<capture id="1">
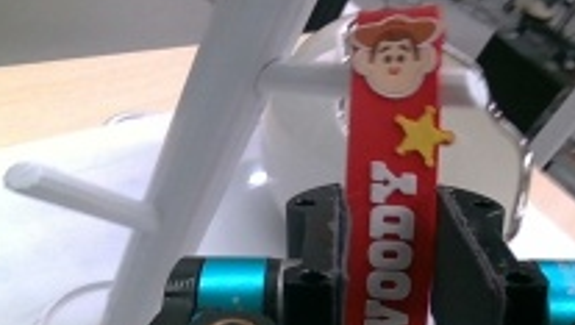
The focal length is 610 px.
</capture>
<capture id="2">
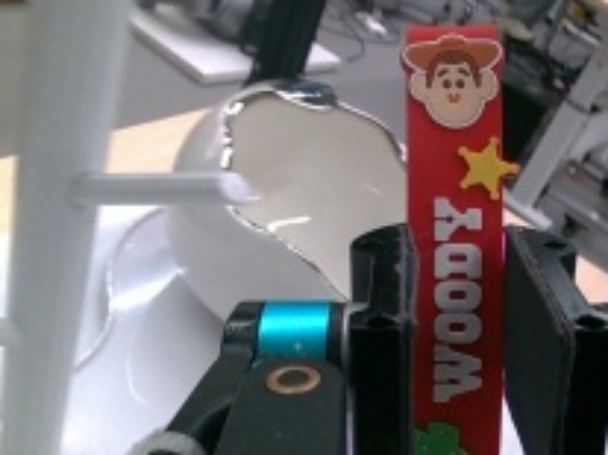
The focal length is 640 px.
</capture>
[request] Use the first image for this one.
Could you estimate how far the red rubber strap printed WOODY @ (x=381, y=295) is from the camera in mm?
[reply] 92 mm
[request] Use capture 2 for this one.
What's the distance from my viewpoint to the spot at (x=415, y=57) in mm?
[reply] 94 mm
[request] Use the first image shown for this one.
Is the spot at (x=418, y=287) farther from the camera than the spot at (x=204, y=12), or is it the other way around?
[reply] The spot at (x=204, y=12)
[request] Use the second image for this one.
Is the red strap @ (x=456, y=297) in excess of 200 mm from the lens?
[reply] No
